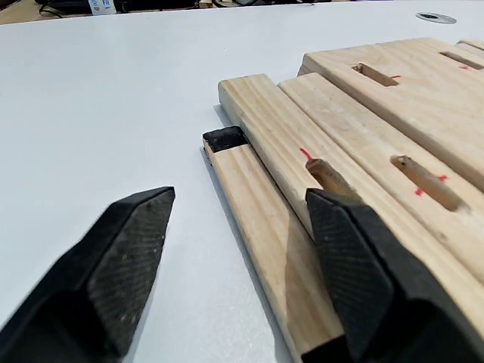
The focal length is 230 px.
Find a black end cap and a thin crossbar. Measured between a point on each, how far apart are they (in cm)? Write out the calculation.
Black end cap: pixel (224, 138), depth ~ 14.7 cm
Thin crossbar: pixel (265, 249), depth ~ 9.6 cm
Offset across the image ~ 6.1 cm
Depth offset = 14.7 - 9.6 = 5.1 cm
Straight-line distance = sqrt(offset across the image**2 + depth offset**2) = sqrt(6.1**2 + 5.1**2) = 8.0 cm
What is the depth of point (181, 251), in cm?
10.1
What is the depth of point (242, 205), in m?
0.111
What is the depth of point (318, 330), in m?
0.076
